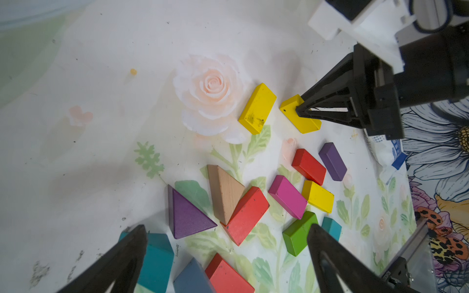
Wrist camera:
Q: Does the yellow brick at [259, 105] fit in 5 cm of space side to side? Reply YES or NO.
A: YES
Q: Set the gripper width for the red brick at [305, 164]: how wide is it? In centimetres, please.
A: 3.3 cm
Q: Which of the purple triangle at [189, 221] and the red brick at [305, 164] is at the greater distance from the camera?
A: the red brick
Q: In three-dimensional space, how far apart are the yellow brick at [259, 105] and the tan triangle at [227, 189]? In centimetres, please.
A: 11.3 cm
